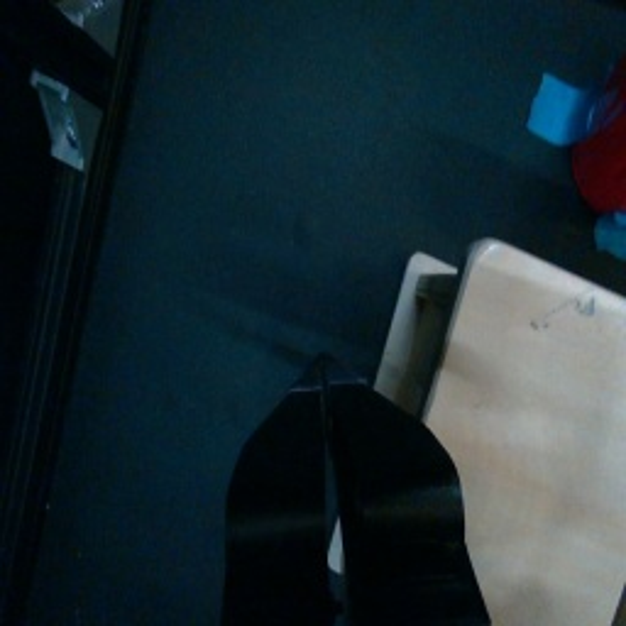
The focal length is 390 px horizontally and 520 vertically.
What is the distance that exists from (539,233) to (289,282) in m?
0.14

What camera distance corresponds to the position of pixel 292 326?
22.6 centimetres

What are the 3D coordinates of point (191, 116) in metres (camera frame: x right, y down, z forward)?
(-0.070, -0.086, 0.220)

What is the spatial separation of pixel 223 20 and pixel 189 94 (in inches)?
1.45

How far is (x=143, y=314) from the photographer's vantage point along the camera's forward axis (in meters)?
0.23

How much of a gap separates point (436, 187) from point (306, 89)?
84 millimetres

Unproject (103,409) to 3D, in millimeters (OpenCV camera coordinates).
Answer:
(-131, 44, 238)

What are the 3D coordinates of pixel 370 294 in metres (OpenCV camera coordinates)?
(0.032, -0.009, 0.222)

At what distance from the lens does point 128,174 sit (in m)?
0.23

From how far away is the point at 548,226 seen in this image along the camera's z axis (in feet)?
0.70

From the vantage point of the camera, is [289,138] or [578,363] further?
[289,138]

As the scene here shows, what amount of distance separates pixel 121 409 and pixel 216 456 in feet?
0.21

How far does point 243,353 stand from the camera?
229 mm

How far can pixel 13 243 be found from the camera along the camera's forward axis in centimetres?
21.8

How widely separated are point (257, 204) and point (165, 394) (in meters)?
0.10

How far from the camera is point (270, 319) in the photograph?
0.743 ft

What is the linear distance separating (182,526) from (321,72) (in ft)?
0.73

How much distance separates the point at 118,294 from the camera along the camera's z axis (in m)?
0.23

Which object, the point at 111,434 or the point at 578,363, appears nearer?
the point at 578,363

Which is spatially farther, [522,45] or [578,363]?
[522,45]

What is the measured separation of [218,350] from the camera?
0.23m
